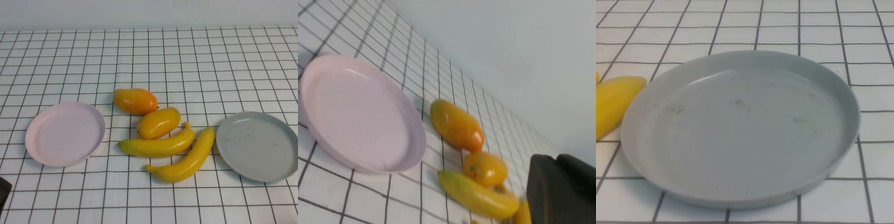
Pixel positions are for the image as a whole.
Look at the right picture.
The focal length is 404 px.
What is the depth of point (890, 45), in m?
0.48
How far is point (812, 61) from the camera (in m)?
0.41
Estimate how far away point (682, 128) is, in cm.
35.3
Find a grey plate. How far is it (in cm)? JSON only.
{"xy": [741, 125], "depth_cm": 35.8}
